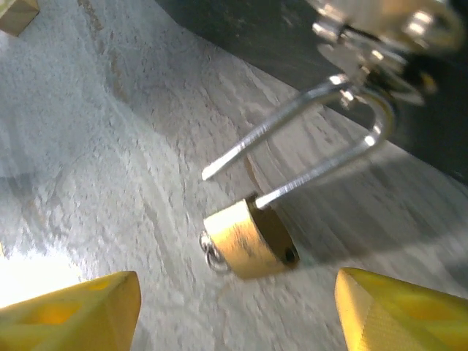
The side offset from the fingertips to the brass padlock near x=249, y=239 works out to 4mm to the right.
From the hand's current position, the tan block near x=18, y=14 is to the left.
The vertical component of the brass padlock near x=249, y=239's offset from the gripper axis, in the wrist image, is 10mm up.
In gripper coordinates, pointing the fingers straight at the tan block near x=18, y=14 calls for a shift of 149mm to the left and 89mm up.
